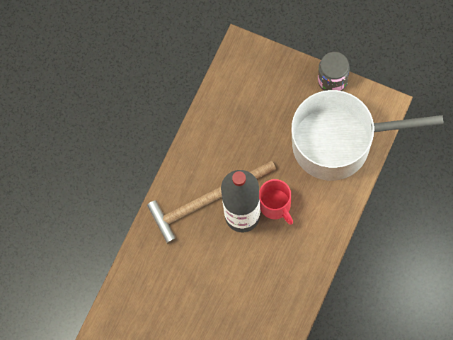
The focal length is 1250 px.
Q1. If I'm looking through this camera, how far away is the pot near [339, 134]? (Unit: meters) Leave out the unit.
A1. 3.15

Q2. Could you estimate how far the bottle near [241, 200] is from the camera? (Unit: meters) Leave out the unit.
A2. 2.85

Q3. does the jar near [333, 71] sit further than 2 meters away from the lens
A3. Yes

Q4. distance camera the mug near [275, 200]
(Unit: meters) Leave out the unit.
A4. 3.10

Q5. Need depth of the spot at [61, 86] from the camera. (Unit: meters) Leave out the unit.
A5. 3.96

Q6. Which is closest to the camera between the spot at [432, 119] and the spot at [277, 22]?
A6. spot at [432, 119]

Q7. What depth would a depth sensor at the camera report for the spot at [417, 326]? (Unit: meters) Leave out the unit.
A7. 3.68

Q8. How far into the scene is the spot at [316, 210], counting from the camera? (Unit: meters) Leave out the unit.
A8. 3.09

